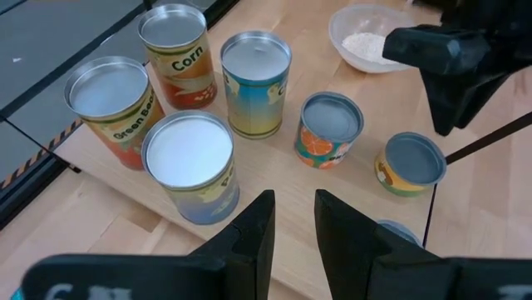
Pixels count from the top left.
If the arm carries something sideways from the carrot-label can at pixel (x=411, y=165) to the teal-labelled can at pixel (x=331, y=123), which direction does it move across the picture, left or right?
left
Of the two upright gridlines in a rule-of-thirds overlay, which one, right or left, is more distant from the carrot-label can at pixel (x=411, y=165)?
left
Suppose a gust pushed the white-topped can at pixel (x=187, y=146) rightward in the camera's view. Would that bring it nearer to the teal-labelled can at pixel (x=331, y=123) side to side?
yes
